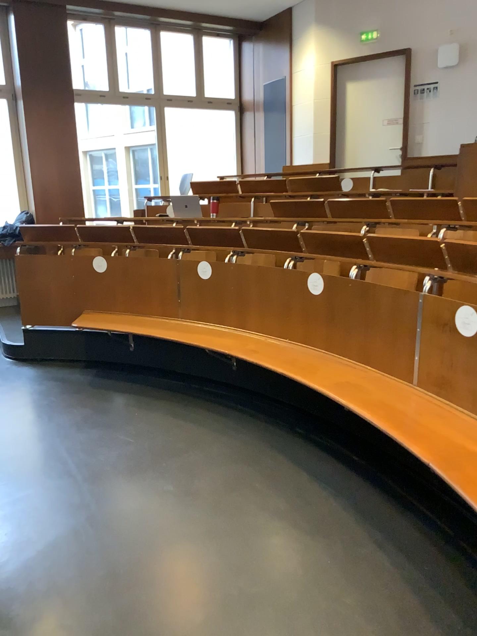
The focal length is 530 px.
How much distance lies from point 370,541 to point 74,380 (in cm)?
284

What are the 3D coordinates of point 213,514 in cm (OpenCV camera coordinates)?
(-11, 97, 252)

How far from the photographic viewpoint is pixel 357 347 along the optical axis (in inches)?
123

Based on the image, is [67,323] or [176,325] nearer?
[176,325]

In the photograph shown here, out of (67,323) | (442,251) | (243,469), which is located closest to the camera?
(442,251)

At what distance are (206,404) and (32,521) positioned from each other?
1545mm

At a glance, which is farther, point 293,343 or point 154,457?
point 293,343

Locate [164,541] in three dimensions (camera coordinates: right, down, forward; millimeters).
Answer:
(-324, 1016, 2330)

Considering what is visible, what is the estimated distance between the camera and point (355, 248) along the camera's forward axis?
3.25 m

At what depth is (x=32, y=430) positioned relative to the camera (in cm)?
346

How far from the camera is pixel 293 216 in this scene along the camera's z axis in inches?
180

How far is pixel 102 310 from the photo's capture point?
15.3 ft

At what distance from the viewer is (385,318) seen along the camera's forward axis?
2896 millimetres

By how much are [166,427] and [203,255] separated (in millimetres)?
1358

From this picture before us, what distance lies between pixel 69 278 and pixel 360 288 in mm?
2762

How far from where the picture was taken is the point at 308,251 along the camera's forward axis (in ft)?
11.7

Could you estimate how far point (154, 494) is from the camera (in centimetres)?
269

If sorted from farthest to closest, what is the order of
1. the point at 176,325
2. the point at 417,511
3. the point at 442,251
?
the point at 176,325 > the point at 442,251 > the point at 417,511

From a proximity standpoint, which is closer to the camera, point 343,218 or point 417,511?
point 417,511

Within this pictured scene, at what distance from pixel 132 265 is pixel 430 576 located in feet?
10.6

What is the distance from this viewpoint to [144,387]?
4.17 metres

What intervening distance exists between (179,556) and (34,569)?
594 millimetres

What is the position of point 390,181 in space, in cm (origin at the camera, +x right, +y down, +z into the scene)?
(141, -120, 488)
